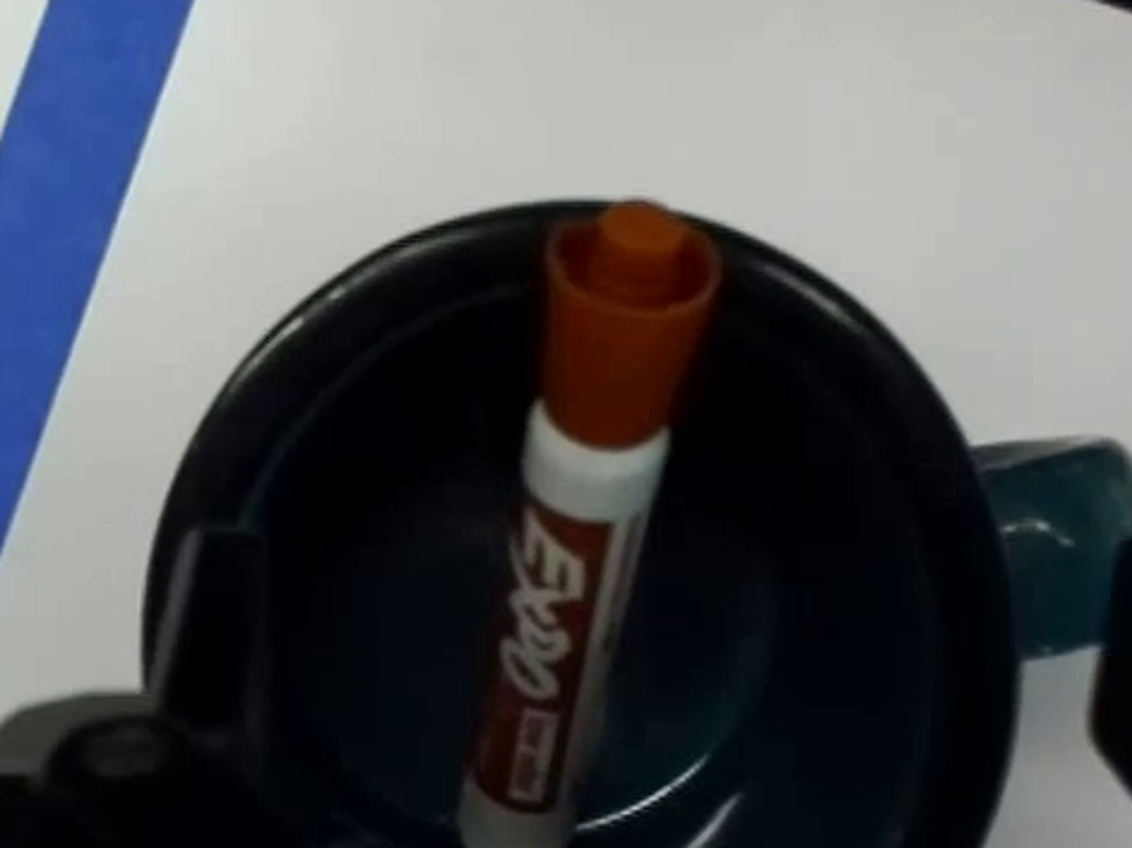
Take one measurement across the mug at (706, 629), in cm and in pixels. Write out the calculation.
True span ≈ 10.2 cm
Edges: (240, 362), (997, 796)
Span in the image = √((997 − 240)² + (796 − 362)²) = 873 px
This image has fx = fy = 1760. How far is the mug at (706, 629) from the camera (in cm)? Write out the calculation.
Distance from the camera = focal length × true span ÷ span in the image = 1760 × 10.2 ÷ 873 = 20.6 cm
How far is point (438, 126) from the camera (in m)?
0.30
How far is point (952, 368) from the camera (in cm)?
29.8
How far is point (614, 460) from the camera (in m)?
0.21
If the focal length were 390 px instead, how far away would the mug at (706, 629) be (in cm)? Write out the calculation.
Distance from the camera = focal length × true span ÷ span in the image = 390 × 10.2 ÷ 873 = 4.6 cm
